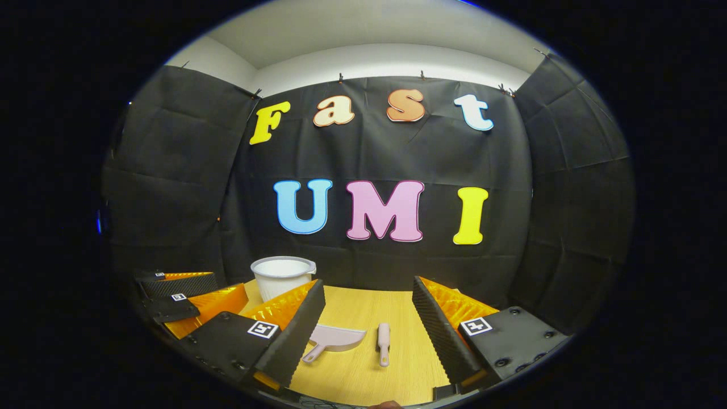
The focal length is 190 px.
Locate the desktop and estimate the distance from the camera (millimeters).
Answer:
(364, 309), 600 millimeters

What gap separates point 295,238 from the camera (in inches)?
32.44

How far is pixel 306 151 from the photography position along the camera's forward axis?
806 millimetres

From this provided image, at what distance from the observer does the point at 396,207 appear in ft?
2.45

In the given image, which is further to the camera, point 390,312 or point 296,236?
point 296,236

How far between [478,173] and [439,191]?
219 millimetres

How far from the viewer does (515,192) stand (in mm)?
654

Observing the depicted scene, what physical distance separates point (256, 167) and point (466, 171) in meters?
1.06

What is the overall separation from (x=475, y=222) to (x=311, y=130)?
0.92m

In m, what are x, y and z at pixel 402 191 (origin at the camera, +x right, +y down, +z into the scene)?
(0.160, -0.084, 0.742)

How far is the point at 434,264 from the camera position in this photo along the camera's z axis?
0.73 metres

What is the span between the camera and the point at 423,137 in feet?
2.40

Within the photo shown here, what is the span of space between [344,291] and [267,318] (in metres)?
0.77

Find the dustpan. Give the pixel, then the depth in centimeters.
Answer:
[334, 339], 39.6 centimeters

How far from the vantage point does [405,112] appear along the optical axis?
0.74 meters

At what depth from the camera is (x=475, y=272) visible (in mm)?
694

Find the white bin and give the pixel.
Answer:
[282,275]

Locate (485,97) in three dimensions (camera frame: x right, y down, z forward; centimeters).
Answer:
(69.0, -72.4, 67.2)

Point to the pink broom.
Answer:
[383,343]
